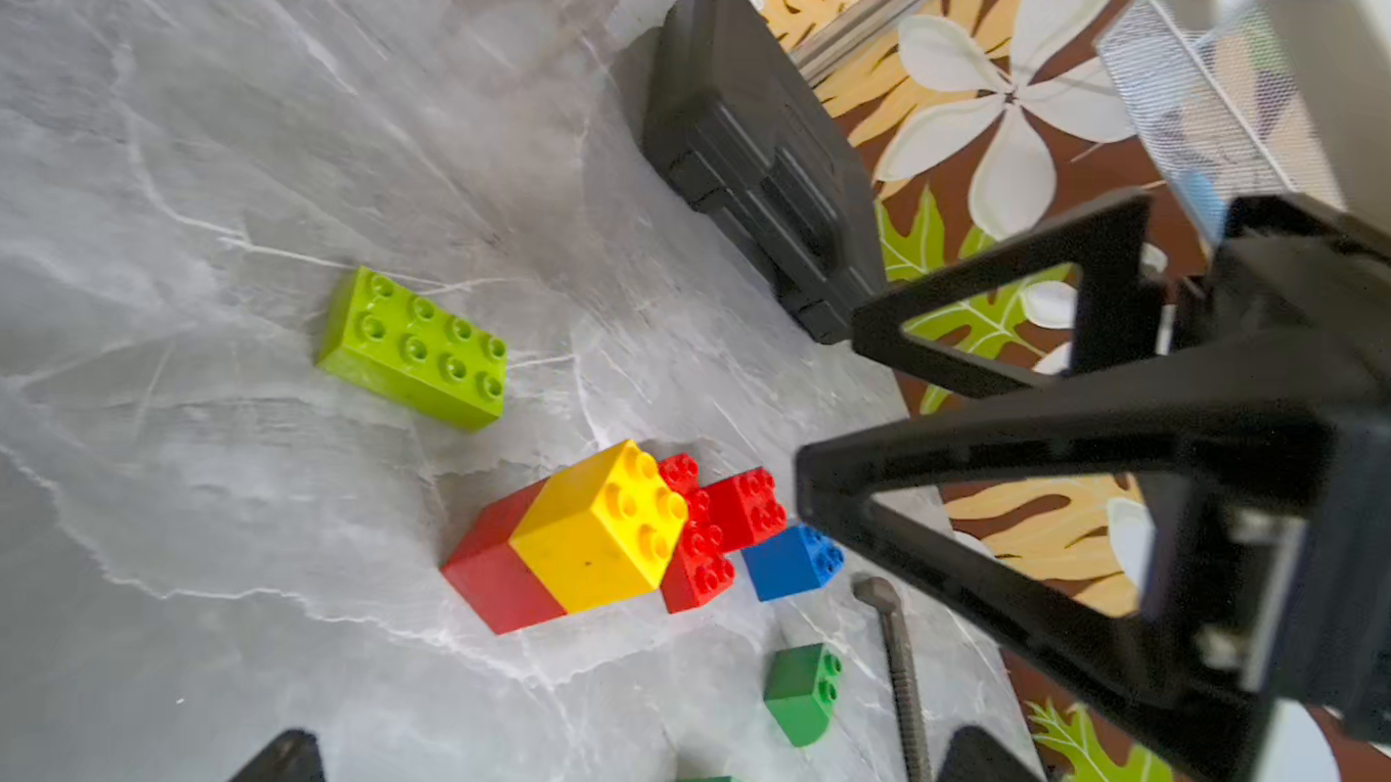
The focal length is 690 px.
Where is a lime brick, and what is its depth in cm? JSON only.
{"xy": [399, 348], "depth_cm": 23.4}
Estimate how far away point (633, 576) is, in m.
0.200
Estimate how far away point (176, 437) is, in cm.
19.1
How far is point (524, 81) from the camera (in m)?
0.385
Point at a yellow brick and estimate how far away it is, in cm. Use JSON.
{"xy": [596, 535], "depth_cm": 19.7}
